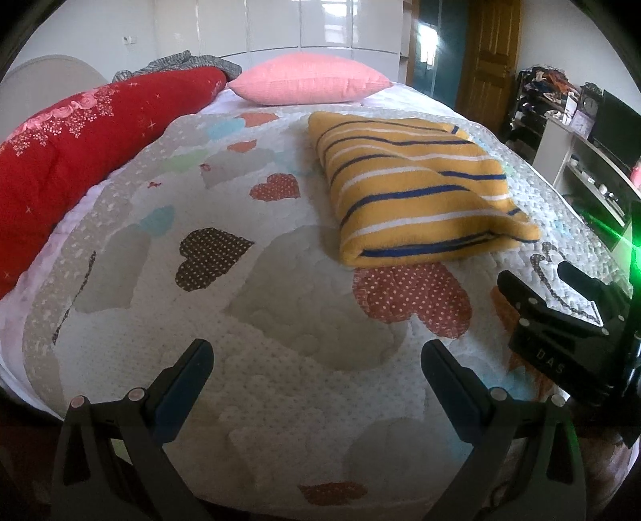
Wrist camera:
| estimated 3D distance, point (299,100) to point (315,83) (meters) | 0.068 |
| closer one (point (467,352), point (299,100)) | point (467,352) |
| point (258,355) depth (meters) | 0.138 |
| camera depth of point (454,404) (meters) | 0.069 |
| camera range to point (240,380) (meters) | 0.127 |
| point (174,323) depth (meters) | 0.149 |
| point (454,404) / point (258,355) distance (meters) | 0.110 |
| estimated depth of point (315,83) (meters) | 0.494 |
